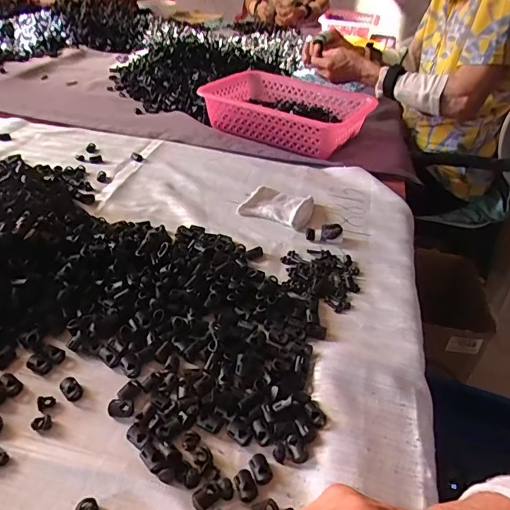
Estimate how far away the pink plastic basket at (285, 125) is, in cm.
82.3
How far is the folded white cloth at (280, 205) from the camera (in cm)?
62.0
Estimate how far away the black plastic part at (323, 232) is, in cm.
57.1
